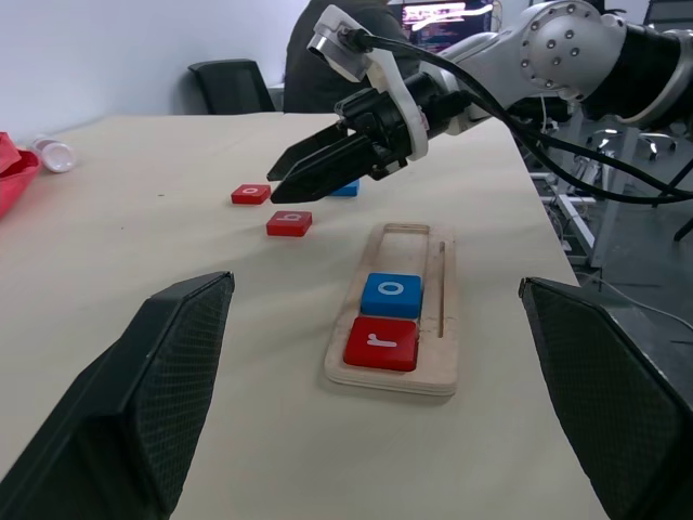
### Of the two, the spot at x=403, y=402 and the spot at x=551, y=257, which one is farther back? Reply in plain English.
Farther: the spot at x=551, y=257

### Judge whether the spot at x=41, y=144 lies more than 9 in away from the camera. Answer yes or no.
yes

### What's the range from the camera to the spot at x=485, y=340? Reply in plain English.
Approximately 8.5 in.

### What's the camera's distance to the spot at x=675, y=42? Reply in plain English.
It's roughly 10.3 in from the lens.

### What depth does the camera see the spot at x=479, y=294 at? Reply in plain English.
About 9.9 in.

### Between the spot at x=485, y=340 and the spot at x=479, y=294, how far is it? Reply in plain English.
Close to 1.7 in.

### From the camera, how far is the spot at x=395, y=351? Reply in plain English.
7.7 in or so.

